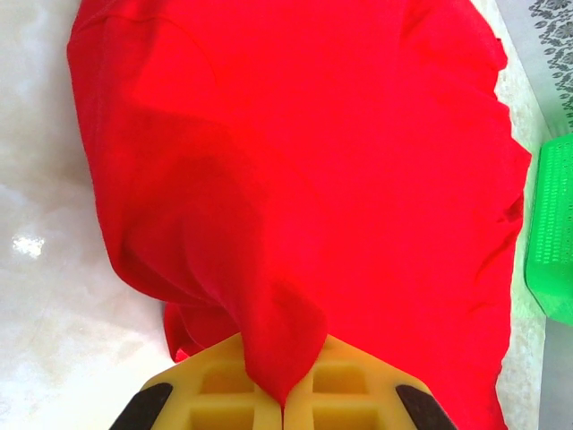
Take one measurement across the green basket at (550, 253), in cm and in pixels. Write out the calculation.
True span ≈ 32.9 cm
Edge pixels: (549, 141), (549, 317)
Span in the image = 317 − 141 = 176 px
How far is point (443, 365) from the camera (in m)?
0.373
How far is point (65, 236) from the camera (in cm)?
14.9
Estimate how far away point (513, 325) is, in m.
0.544
